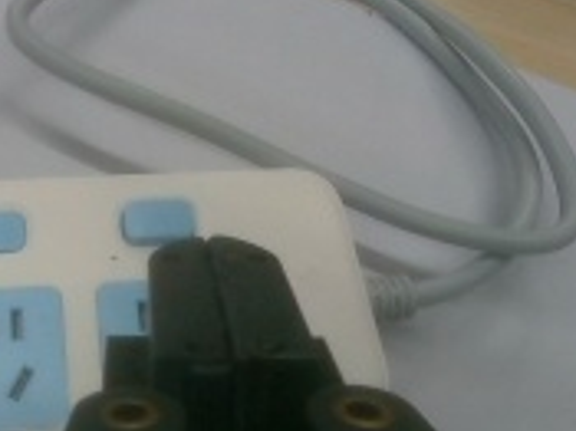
Prompt: Tell me the distance between the camera and the point at (116,261).
1. 17.0 centimetres 2. 3.6 centimetres 3. 7.8 centimetres
Response: 1

Prompt: Tell me the distance between the camera and the point at (429,133).
1. 9.0 centimetres 2. 26.0 centimetres 3. 44.3 centimetres 4. 15.3 centimetres
Response: 2

Prompt: Tell me the distance between the camera and the point at (232,57).
1. 53.5 centimetres 2. 25.5 centimetres
Response: 2

Prompt: Tell me the distance between the camera and the point at (436,143).
1. 9.3 centimetres 2. 13.0 centimetres 3. 18.4 centimetres 4. 25.8 centimetres
Response: 4

Prompt: Tell me the distance between the camera and the point at (123,422).
1. 3.5 centimetres 2. 7.2 centimetres
Response: 2

Prompt: Tell me the distance between the camera and the point at (189,199).
1. 34.4 centimetres 2. 18.5 centimetres
Response: 2

